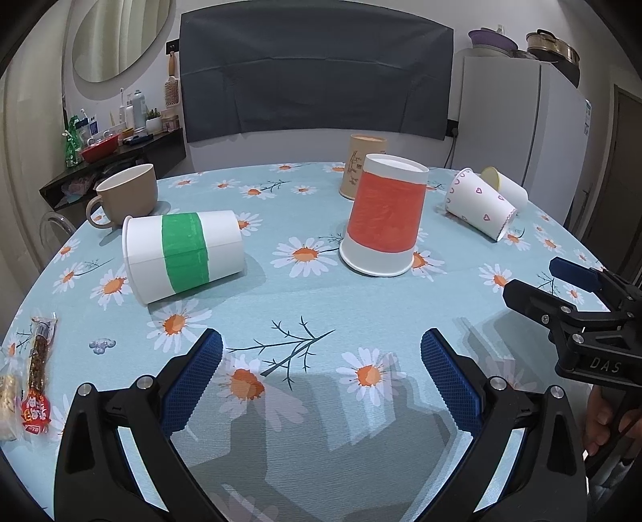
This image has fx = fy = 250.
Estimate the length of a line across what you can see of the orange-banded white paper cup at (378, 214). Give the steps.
Real size ≈ 5.9 cm
Edge pixels: (351, 209), (420, 223)
Size in pixels = √((420 − 351)² + (223 − 209)²) = 70 px
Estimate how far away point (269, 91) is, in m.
0.774
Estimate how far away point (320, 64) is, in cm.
72.9
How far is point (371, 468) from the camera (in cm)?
9.2
